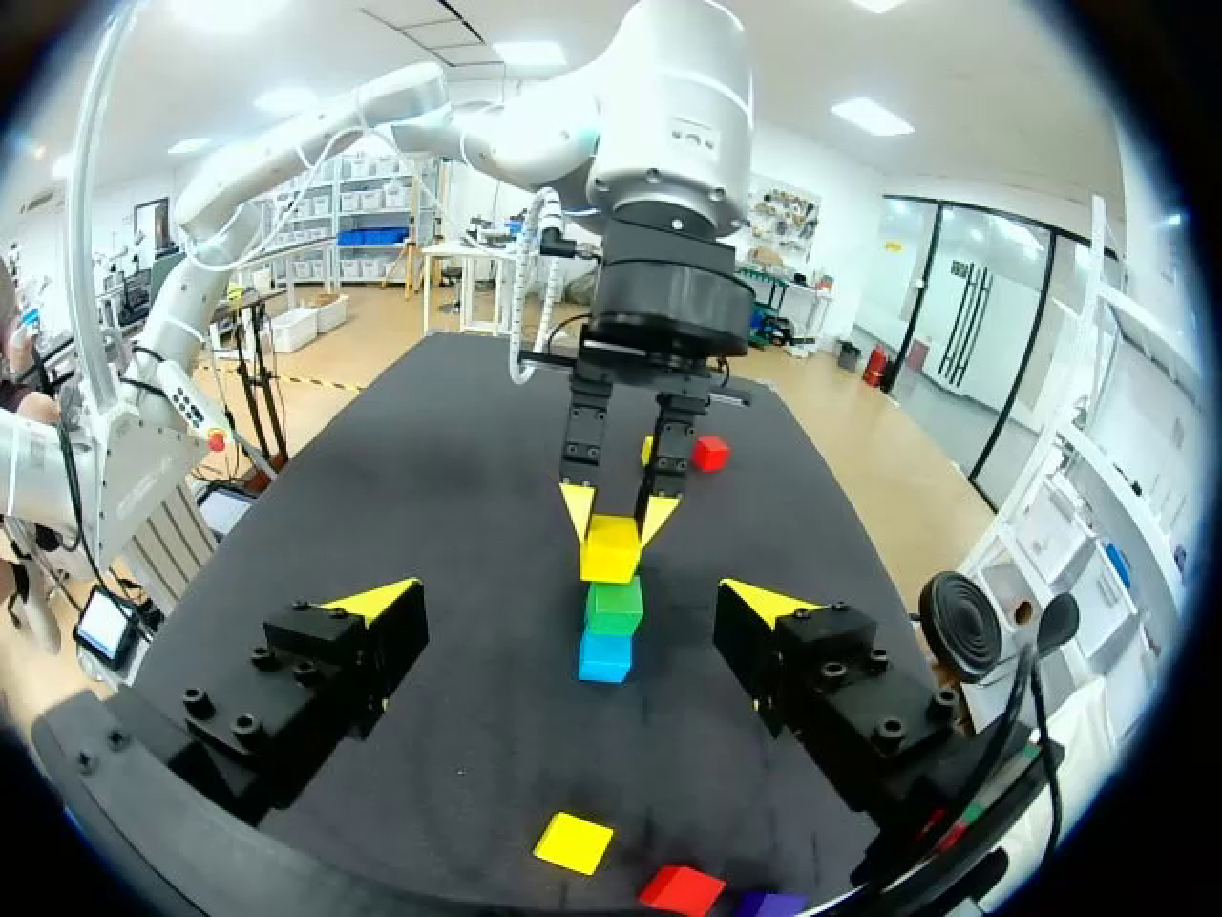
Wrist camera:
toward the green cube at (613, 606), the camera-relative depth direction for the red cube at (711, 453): closer
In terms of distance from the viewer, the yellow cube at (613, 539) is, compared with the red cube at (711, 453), closer.
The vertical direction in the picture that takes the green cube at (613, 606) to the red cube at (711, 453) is up.
